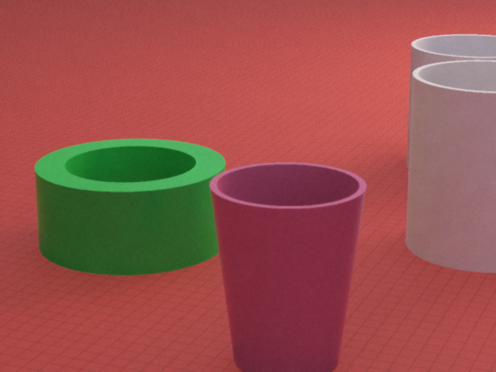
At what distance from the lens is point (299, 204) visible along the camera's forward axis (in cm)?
56.3

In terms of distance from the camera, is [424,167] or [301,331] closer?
[301,331]

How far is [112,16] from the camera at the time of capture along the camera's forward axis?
149.6 cm

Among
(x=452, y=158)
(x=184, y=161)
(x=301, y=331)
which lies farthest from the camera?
(x=184, y=161)

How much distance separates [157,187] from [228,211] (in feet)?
0.47

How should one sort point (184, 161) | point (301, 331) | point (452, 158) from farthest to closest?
1. point (184, 161)
2. point (452, 158)
3. point (301, 331)

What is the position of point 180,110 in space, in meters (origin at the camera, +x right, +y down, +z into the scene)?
(-0.057, -0.064, 1.022)

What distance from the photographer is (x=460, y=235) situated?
0.66m

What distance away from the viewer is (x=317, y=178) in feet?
1.83

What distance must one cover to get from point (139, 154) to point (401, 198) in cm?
17.9

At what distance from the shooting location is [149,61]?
1.22 m

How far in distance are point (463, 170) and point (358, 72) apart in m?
0.53

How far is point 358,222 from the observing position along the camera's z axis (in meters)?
0.52

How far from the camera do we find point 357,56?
1.25m

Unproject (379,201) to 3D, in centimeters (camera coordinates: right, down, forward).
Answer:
(8.6, 1.0, 78.2)

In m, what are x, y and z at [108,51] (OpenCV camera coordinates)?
(-0.148, -0.143, 1.276)

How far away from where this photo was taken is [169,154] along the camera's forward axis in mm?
726

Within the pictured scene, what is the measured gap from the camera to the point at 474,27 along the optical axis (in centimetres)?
141.7

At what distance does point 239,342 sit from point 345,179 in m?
0.09

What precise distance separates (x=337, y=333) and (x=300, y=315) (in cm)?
2.7

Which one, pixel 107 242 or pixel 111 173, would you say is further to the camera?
pixel 111 173

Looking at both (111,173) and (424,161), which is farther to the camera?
(111,173)

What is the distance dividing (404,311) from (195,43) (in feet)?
2.50
